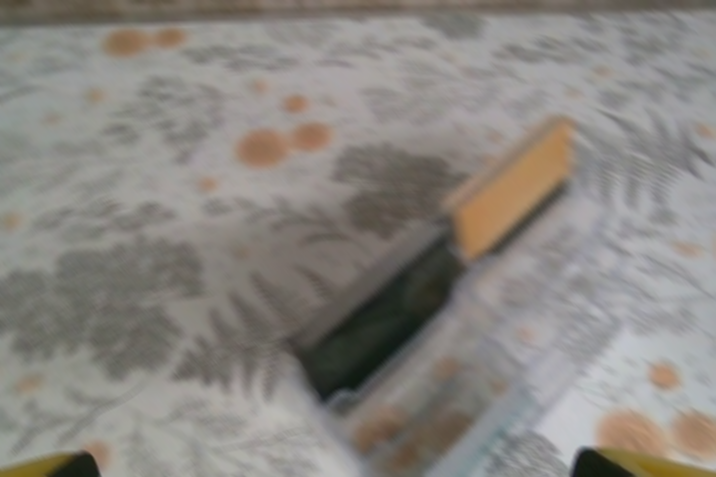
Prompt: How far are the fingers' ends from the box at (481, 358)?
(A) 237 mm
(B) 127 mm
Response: A

